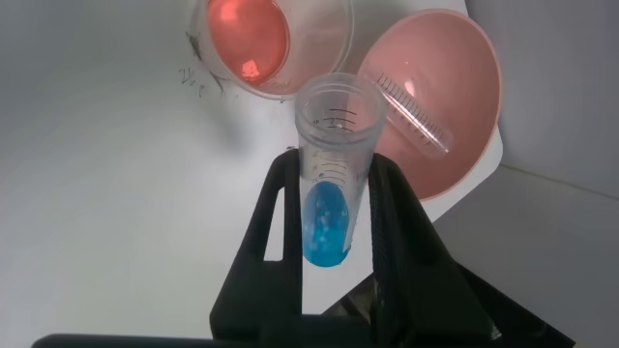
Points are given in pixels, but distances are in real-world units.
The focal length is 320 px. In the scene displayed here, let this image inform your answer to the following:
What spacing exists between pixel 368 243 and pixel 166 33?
0.928ft

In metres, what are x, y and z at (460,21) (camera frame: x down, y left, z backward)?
(-0.116, -0.115, -0.233)

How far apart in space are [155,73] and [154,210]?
110 millimetres

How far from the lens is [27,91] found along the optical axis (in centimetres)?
20.9

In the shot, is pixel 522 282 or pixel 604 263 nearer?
pixel 604 263

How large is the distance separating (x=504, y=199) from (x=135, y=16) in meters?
0.499

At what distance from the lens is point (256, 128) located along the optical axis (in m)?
0.273

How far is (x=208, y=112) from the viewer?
25.4cm

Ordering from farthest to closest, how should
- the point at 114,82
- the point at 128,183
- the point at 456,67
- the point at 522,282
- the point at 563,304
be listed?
the point at 522,282
the point at 563,304
the point at 456,67
the point at 128,183
the point at 114,82

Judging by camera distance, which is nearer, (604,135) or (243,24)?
(243,24)

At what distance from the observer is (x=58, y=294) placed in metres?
0.255

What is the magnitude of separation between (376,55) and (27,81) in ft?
0.826

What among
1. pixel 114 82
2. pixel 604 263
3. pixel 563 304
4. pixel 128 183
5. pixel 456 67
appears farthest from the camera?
pixel 563 304

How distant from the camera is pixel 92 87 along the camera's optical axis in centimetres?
22.1

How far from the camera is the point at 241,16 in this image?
23.9 centimetres

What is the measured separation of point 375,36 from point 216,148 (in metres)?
0.175

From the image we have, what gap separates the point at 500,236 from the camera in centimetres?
52.8

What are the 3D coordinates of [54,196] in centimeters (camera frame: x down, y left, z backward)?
(1.5, 18.9, -23.3)

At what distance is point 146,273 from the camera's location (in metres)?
0.276

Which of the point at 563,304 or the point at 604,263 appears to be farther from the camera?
the point at 563,304

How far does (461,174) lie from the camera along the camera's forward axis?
10.99 inches

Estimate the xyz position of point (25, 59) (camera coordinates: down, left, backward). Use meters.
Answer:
(-0.077, 0.184, -0.203)
